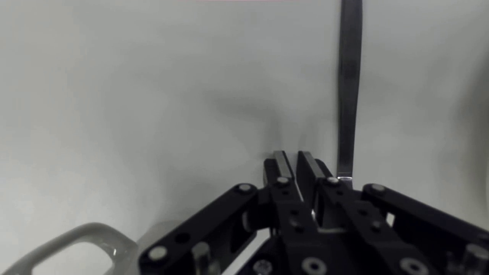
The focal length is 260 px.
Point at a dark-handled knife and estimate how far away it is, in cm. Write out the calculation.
Pixel: (349, 76)
Opposite edges: (337, 89), (358, 90)
Apparent span = √((358 − 337)² + (90 − 89)²) = 21 px
True span ≈ 1.2 cm
Depth = focal length × true span ÷ apparent span = 260 × 1.2 ÷ 21 = 14.9 cm
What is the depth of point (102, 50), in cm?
16.0
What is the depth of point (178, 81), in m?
0.162
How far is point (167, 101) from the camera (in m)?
0.165
